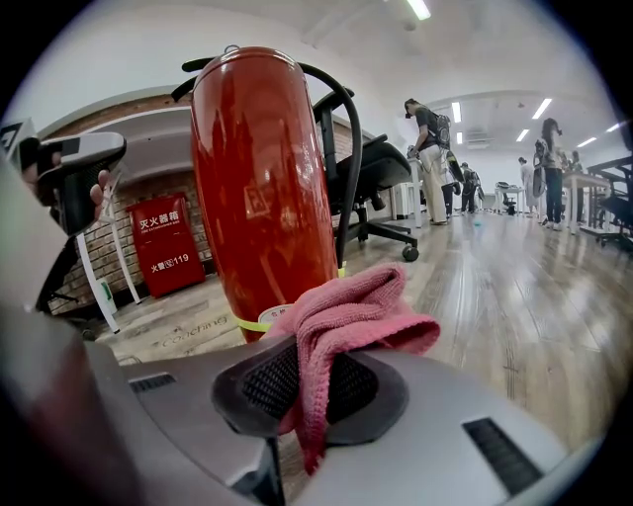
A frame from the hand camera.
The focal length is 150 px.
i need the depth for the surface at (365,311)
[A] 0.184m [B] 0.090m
B

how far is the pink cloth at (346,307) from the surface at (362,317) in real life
0.012m

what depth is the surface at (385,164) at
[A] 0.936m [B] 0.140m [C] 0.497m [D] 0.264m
C

